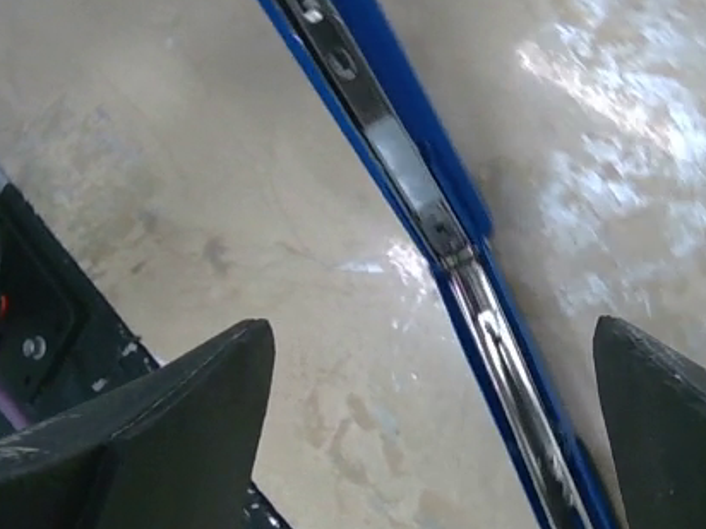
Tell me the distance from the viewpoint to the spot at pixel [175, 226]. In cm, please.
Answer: 38.4cm.
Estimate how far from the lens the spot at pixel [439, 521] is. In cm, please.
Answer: 27.8cm.
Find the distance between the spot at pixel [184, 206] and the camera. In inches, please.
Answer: 15.1in.
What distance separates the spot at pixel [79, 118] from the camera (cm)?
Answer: 44.4cm.
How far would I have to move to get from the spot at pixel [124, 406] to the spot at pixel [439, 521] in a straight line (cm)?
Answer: 21.1cm.
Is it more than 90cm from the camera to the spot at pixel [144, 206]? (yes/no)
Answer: No.
